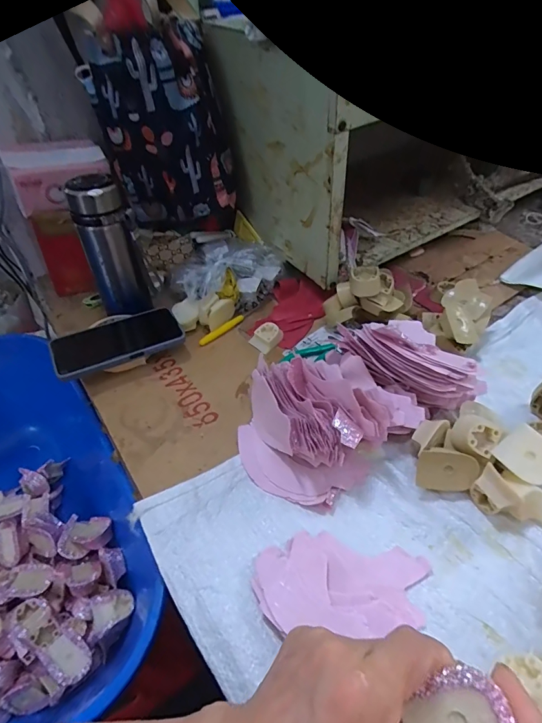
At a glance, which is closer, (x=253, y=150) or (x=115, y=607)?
(x=115, y=607)

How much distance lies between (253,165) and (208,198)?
0.09 m

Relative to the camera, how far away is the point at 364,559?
1.183ft

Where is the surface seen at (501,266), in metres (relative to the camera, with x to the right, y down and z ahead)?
(0.374, -0.154, 0.651)

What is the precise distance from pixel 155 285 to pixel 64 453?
34.0cm

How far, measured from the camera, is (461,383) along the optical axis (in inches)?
15.78

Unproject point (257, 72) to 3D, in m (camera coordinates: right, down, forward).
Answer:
(-0.017, -0.352, 0.487)

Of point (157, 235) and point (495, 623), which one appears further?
point (157, 235)

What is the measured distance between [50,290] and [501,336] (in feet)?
2.26

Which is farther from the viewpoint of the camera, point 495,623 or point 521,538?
point 521,538

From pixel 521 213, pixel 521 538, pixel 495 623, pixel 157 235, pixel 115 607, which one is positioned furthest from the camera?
pixel 521 213

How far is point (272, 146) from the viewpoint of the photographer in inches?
21.26

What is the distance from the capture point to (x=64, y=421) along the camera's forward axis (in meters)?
0.75

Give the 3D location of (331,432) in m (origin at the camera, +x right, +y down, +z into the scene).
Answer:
(0.060, 0.071, 0.400)

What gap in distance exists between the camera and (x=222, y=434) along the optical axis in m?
0.46

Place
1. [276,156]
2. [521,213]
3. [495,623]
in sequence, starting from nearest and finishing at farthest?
[495,623] < [276,156] < [521,213]

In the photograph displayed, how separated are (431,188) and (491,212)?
116 millimetres

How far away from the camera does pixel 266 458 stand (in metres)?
0.43

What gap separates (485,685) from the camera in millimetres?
193

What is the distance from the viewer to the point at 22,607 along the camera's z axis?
495 millimetres

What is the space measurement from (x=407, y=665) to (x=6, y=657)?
0.53 metres

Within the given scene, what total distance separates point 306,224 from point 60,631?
0.59 meters

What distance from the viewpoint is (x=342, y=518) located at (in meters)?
0.39
